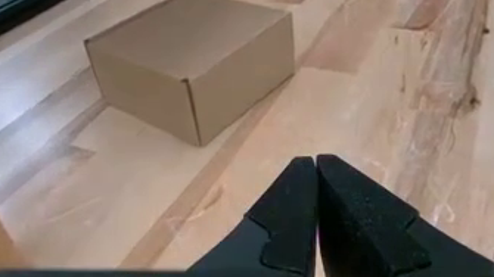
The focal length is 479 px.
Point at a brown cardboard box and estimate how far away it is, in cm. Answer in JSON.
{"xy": [197, 62], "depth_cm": 30.7}
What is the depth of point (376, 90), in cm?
35.0
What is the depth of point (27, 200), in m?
0.29
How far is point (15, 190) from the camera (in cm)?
30.2
